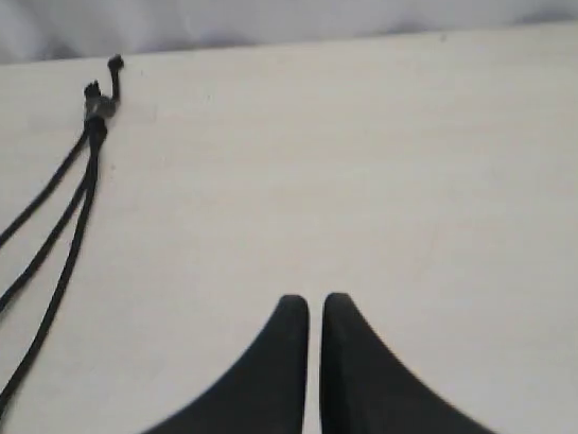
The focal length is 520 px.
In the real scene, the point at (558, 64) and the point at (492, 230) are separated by 24.5 centimetres, point to point.
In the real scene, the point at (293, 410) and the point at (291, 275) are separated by 34.5 centimetres, point to point.
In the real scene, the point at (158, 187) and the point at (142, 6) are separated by 23.7 centimetres, point to point.
